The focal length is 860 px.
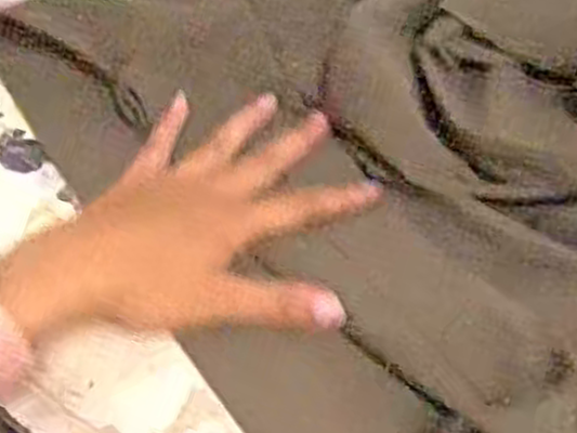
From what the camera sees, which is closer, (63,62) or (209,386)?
(209,386)

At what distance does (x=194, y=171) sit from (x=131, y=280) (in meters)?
0.08

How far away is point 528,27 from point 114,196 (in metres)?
0.23

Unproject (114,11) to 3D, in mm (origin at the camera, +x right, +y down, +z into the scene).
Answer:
(-96, -114, 463)

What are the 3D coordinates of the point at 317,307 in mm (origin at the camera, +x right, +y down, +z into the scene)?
(13, 41, 400)

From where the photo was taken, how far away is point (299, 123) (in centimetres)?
46.2

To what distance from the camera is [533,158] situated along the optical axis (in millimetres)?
435

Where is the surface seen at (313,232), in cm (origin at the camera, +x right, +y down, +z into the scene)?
(1.1, 0.7, 42.4)

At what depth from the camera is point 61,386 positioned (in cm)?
37.6

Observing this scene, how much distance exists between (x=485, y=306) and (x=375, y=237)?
0.06 meters

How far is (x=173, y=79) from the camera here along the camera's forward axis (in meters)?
0.46

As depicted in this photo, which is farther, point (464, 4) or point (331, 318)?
point (464, 4)

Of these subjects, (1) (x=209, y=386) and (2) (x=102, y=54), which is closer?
(1) (x=209, y=386)

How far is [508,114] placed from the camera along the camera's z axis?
0.44 metres

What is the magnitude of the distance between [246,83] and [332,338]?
153 millimetres

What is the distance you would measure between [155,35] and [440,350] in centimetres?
22.3

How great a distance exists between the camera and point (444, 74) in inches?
17.48

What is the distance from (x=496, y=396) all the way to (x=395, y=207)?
103mm

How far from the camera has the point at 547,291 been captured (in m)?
0.39

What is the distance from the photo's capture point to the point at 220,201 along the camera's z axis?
42.7cm

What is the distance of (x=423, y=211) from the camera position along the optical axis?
430 mm
